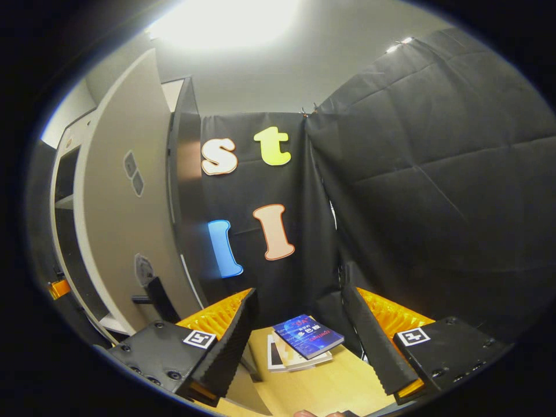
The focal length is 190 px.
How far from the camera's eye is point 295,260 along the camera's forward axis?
37.60 inches

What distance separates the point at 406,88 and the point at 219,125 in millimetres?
942

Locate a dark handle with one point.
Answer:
(153, 292)

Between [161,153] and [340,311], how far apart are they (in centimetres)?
111.2

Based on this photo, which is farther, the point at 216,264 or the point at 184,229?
the point at 216,264

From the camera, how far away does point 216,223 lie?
81.7 cm

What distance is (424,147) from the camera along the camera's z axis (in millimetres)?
401

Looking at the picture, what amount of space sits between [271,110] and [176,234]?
3.720 ft

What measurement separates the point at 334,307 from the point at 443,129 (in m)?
1.067

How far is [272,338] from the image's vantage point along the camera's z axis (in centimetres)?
59.1

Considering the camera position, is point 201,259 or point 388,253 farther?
point 388,253

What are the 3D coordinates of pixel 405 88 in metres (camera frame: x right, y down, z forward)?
(0.419, -0.488, 0.404)

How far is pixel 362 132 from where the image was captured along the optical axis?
64.6cm

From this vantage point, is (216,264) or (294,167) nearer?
(216,264)

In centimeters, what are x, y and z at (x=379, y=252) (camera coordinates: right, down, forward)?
(41.0, 20.5, 66.3)

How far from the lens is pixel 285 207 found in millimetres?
983

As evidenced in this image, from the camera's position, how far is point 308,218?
1000 mm

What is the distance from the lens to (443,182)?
0.358 metres

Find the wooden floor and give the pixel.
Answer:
(330, 388)

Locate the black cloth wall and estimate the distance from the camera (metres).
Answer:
(441, 191), 0.370 metres
